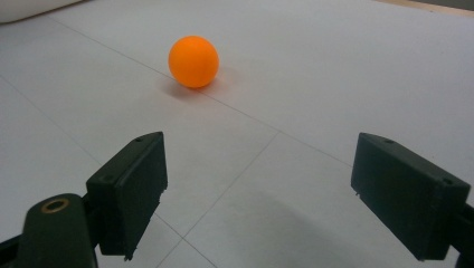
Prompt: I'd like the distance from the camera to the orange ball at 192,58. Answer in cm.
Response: Maybe 18.0 cm.

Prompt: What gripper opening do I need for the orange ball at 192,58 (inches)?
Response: Probably around 1.5 in.

